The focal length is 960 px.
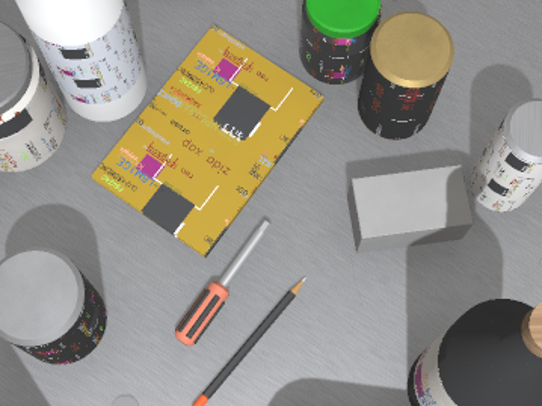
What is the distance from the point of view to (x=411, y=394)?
77.1 cm

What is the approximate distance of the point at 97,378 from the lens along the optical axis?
0.792 metres

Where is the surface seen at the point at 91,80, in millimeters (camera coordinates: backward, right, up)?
(-775, -144, 98)

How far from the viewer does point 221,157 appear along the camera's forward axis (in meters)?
0.839

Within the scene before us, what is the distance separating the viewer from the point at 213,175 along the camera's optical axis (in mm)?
834

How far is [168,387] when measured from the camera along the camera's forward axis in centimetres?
79.0

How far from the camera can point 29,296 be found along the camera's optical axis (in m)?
0.700

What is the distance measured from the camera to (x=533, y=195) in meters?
0.839

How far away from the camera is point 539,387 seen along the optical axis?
0.578 metres

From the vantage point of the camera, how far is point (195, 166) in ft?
2.744
